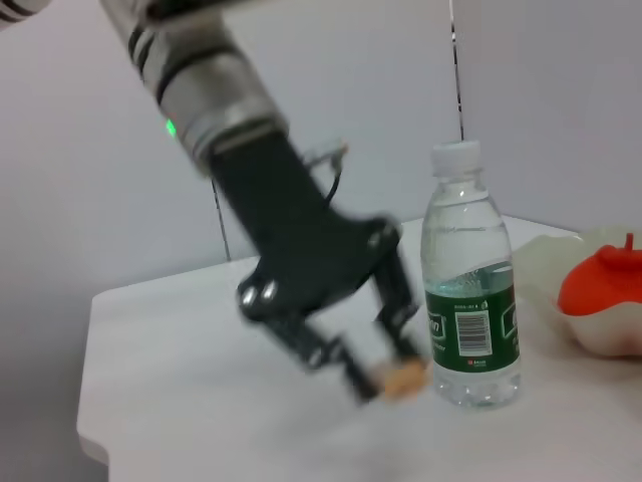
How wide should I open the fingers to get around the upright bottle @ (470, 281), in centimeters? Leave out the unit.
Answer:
5.8
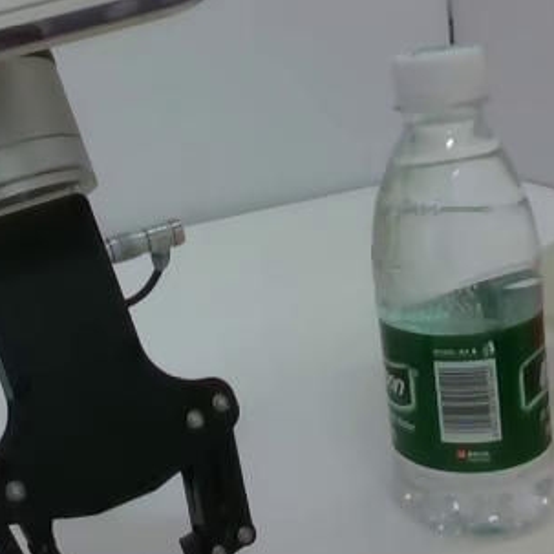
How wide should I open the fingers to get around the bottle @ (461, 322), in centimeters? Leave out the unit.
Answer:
5.8
